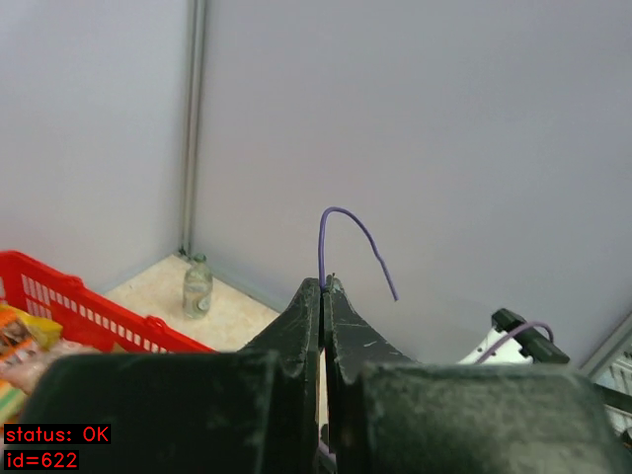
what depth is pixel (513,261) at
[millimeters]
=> 758
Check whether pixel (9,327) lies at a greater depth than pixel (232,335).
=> no
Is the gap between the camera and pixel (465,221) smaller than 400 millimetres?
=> no
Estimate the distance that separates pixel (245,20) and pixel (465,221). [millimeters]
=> 612
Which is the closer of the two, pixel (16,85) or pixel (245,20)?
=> pixel (16,85)
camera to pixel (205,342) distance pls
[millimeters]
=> 880
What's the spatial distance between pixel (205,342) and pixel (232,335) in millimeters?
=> 64
